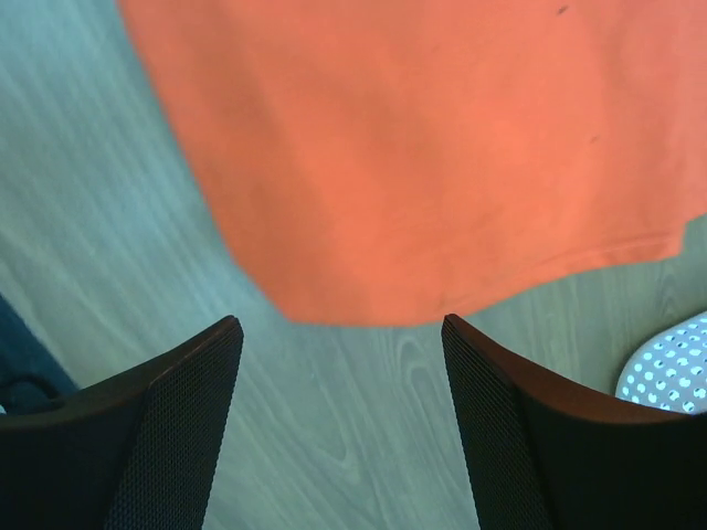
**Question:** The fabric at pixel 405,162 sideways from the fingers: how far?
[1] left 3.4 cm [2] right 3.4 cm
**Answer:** 2

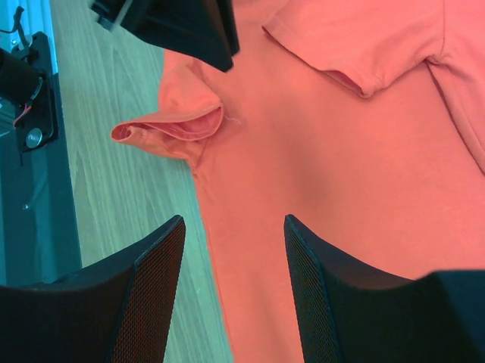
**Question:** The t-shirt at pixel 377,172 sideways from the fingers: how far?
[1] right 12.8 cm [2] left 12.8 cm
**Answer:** 1

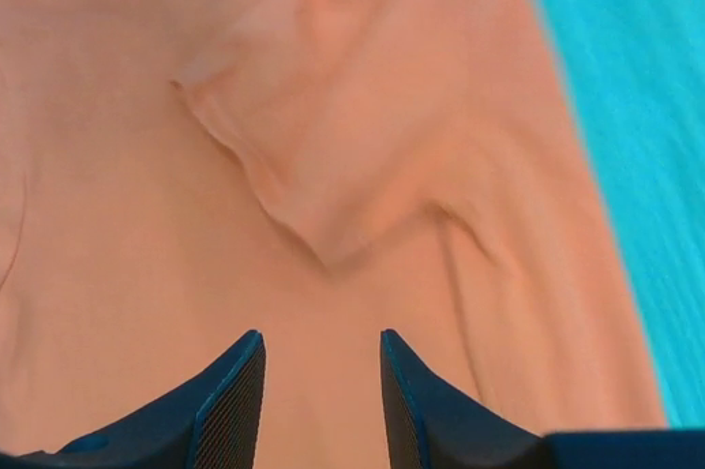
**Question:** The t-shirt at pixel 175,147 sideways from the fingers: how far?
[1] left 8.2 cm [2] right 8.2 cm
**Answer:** 1

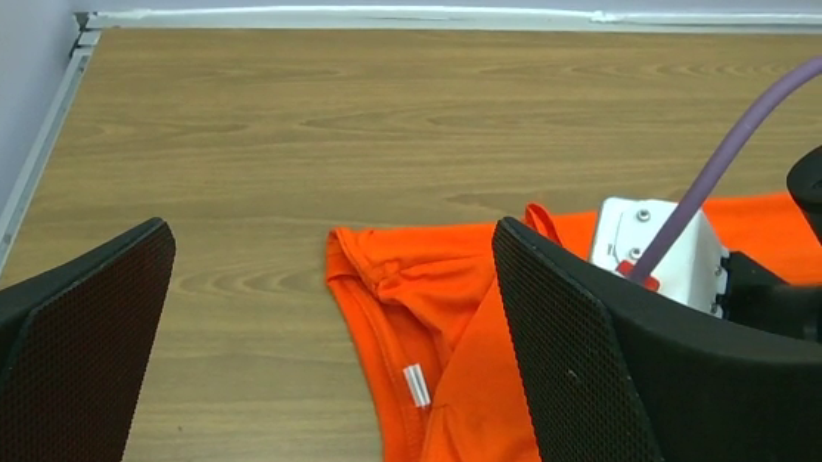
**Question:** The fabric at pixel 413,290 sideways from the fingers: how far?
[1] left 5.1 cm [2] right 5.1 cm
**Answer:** 2

